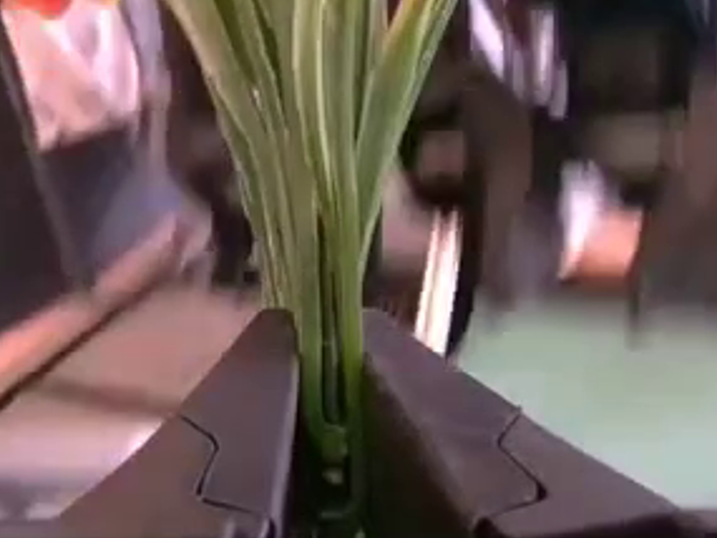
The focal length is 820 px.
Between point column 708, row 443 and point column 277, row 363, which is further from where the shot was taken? point column 708, row 443
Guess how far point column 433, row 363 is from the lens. 8.9 cm
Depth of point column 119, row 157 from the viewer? 315.1 cm
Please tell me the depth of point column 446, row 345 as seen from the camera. 67.6 cm
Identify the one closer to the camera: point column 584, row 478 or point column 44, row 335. point column 584, row 478
